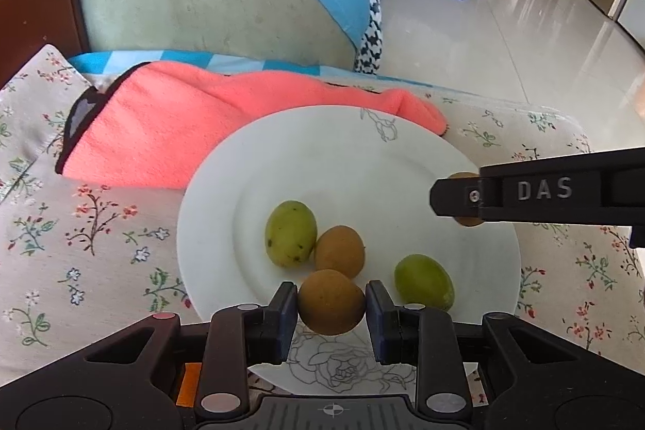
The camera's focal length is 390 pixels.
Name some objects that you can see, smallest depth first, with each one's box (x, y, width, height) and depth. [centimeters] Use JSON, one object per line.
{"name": "green fruit", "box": [394, 254, 61, 56], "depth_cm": 19.0}
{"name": "green fruit", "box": [264, 201, 53, 67], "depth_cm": 19.5}
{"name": "pink cloth", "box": [57, 61, 390, 128], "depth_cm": 24.4}
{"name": "white plate", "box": [177, 106, 343, 288], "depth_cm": 26.2}

